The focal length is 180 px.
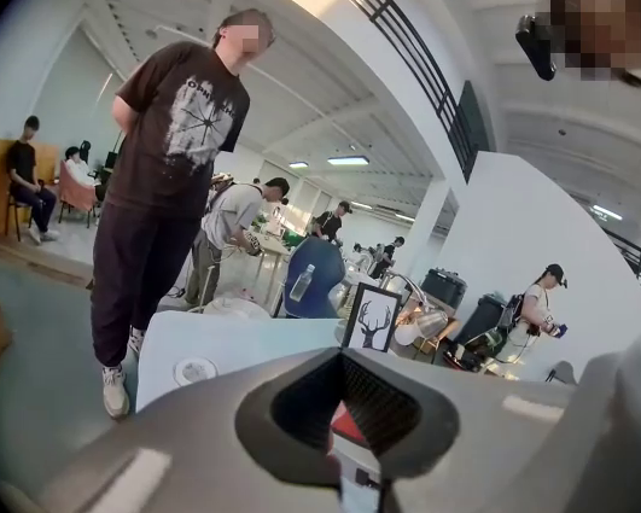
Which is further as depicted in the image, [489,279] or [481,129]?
[481,129]

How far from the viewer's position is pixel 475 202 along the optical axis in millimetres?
2417

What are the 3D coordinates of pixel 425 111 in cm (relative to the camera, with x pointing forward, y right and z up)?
(152.0, 113.1, 163.5)

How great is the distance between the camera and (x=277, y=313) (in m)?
1.290

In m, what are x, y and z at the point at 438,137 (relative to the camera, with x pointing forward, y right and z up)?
(1.773, 1.451, 1.522)

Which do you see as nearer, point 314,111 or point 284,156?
point 314,111

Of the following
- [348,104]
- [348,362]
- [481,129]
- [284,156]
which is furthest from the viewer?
[284,156]

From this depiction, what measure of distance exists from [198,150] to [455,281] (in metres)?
2.726

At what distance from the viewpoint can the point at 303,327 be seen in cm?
49.1

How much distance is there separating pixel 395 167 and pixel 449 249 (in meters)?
1.845

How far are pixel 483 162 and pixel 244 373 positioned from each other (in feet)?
13.613

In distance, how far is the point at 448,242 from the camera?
8.793ft

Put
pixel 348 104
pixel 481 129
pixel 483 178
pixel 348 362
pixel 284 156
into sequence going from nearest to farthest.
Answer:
pixel 348 362
pixel 348 104
pixel 483 178
pixel 481 129
pixel 284 156

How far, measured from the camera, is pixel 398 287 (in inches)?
98.86

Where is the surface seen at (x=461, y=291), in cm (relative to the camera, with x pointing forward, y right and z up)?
(202.5, 189.4, -47.7)

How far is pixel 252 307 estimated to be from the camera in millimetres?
1199

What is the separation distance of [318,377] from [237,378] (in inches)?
1.51

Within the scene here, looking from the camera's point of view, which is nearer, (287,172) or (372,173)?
(372,173)

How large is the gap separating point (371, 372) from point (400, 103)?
211.6 centimetres

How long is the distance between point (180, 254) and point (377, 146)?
3178mm

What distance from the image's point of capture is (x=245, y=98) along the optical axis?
1.912 ft

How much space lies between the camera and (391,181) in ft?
11.412

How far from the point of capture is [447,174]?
214.5cm
